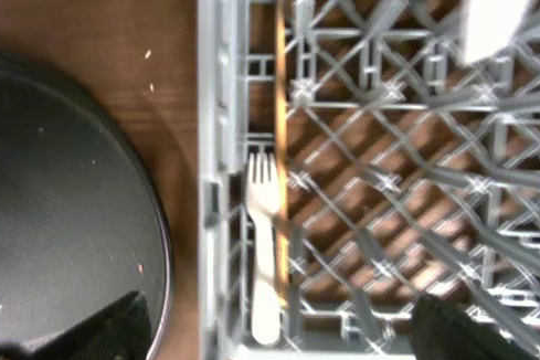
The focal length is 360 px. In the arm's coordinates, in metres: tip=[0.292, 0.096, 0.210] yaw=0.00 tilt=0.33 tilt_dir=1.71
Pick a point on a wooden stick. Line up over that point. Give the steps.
Wooden stick: pixel (281, 71)
Spot straight below the gripper: (294, 195)
Gap right in the image ≈ -0.011 m
Gap up in the image ≈ 0.100 m
Image right, in the arm's axes = (cos(yaw), sin(yaw)) = (cos(0.00), sin(0.00)) = (1.000, 0.000)
Image up, in the arm's axes = (-sin(yaw), cos(yaw)) = (0.000, 1.000)
Move = gap right * image right + gap up * image up = -0.011 * (1.000, 0.000) + 0.100 * (0.000, 1.000) = (-0.011, 0.100) m
Goal = tip + move = (0.292, 0.096) + (-0.011, 0.100) = (0.281, 0.196) m
Length of the move = sqrt((-0.011)^2 + 0.100^2) = 0.101 m
Already lined up (within 0.02 m)? 0.101 >= 0.02, so no
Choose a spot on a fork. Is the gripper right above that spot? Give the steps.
Fork: pixel (261, 182)
Spot straight below the gripper: (294, 195)
Gap right in the image ≈ -0.026 m
Gap up in the image ≈ 0.013 m
Image right, in the arm's axes = (cos(yaw), sin(yaw)) = (cos(0.00), sin(0.00)) = (1.000, 0.000)
Image up, in the arm's axes = (-sin(yaw), cos(yaw)) = (0.000, 1.000)
Move = gap right * image right + gap up * image up = -0.026 * (1.000, 0.000) + 0.013 * (0.000, 1.000) = (-0.026, 0.013) m
Goal = tip + move = (0.292, 0.096) + (-0.026, 0.013) = (0.266, 0.109) m
Length of the move = sqrt((-0.026)^2 + 0.013^2) = 0.029 m
Lined up (within 0.02 m)? 0.029 >= 0.02, so no
